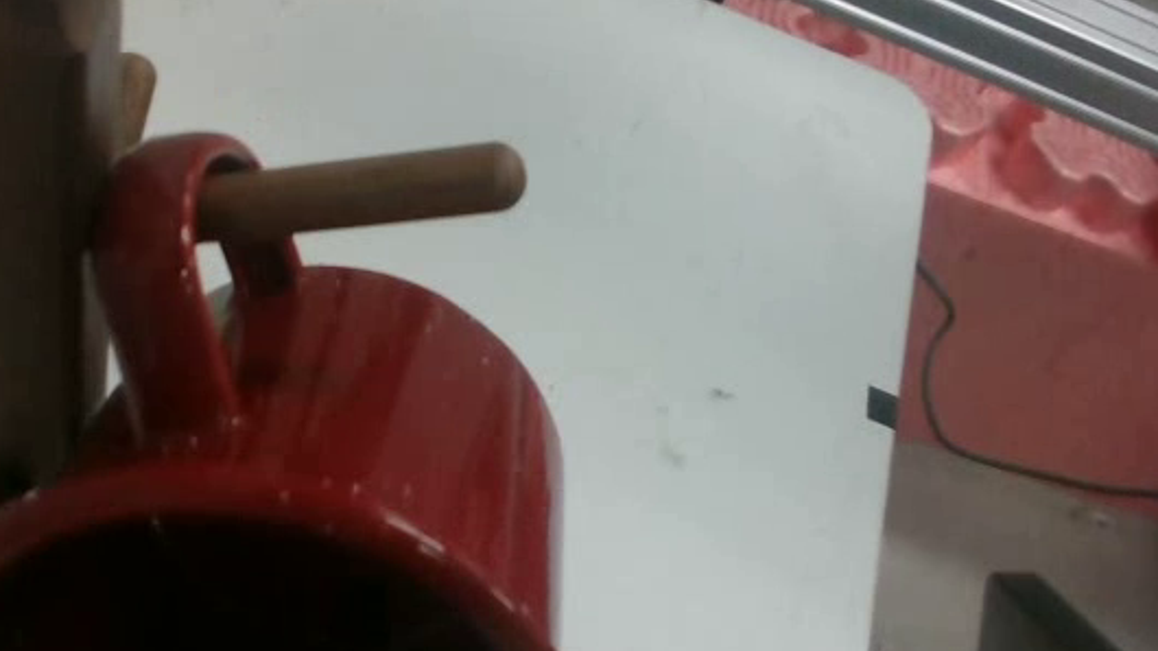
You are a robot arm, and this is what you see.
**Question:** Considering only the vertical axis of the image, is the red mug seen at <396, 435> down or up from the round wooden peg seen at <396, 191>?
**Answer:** down

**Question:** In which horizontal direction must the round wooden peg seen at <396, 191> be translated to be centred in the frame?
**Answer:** right

